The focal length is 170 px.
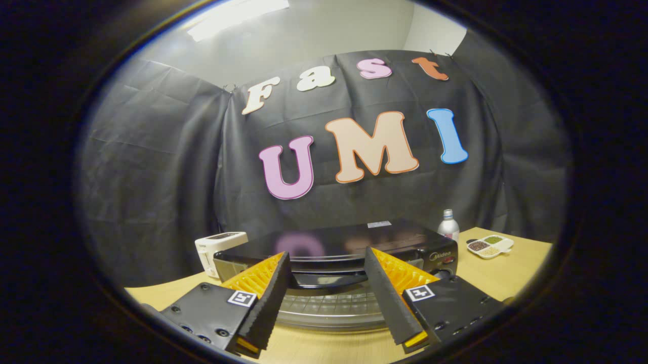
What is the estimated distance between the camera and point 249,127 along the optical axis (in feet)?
2.709

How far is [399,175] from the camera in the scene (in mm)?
616

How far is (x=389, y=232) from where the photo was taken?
252mm

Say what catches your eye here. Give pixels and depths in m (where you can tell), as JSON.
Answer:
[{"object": "black toaster oven", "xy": [354, 240]}, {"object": "white divided dish", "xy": [490, 246]}, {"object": "wooden table", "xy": [506, 273]}, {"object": "white-capped bottle", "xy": [448, 225], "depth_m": 0.333}, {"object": "dark door handle", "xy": [326, 279]}, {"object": "small white appliance", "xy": [216, 246], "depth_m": 0.388}]

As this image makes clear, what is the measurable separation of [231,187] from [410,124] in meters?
0.960

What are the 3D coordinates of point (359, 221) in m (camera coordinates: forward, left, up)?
(0.646, -0.126, -0.150)

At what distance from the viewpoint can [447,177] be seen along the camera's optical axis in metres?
0.567

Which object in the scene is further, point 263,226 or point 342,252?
point 263,226

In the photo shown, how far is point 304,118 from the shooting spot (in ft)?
2.392

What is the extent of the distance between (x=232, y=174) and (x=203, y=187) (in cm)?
19.7

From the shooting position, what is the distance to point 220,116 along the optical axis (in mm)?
860

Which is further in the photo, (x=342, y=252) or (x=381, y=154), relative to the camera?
(x=381, y=154)

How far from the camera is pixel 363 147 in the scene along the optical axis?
2.127 feet

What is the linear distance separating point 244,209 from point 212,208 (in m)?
0.213

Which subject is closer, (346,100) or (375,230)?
(375,230)

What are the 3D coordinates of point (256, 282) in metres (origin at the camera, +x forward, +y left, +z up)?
(0.084, 0.046, -0.071)

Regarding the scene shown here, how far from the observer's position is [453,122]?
551 mm

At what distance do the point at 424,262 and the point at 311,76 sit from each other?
1.077 m
